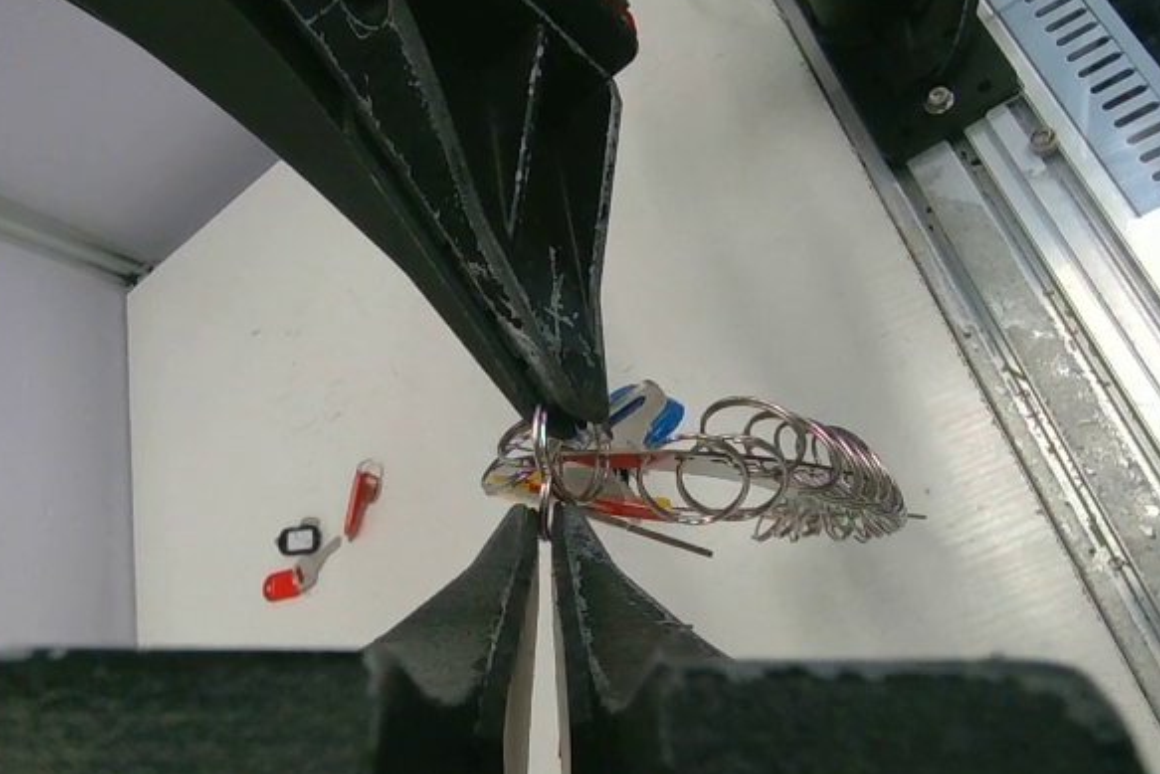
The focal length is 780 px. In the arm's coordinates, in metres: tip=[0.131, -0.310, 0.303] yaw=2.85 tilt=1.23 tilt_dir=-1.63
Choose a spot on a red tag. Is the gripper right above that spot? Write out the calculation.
Red tag: pixel (607, 486)
Going straight down, the gripper lands at: (880, 603)
Offset right in the image ~ 0.002 m
Offset up in the image ~ 0.009 m
Image right, in the arm's axes = (cos(yaw), sin(yaw)) = (cos(2.85), sin(2.85)) = (-0.958, 0.287)
Image up, in the arm's axes = (-sin(yaw), cos(yaw)) = (-0.287, -0.958)
Move = offset right * image right + offset up * image up = 0.002 * (-0.958, 0.287) + 0.009 * (-0.287, -0.958) = (-0.004, -0.008) m
New position = tip + move = (0.131, -0.310) + (-0.004, -0.008) = (0.127, -0.318) m
Length of the move = sqrt((-0.004)**2 + (-0.008)**2) = 0.009 m
Lined up (within 0.02 m)? 0.009 < 0.02, so yes
